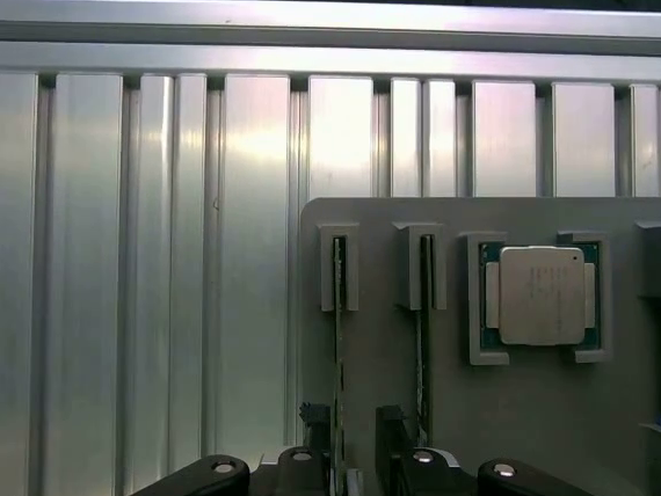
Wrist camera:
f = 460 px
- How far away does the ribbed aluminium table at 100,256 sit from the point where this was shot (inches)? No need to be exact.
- About 8 in.
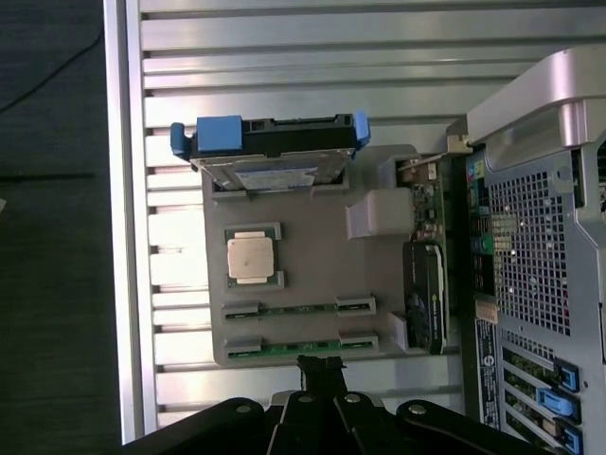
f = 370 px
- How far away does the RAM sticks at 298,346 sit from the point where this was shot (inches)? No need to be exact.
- About 14 in.
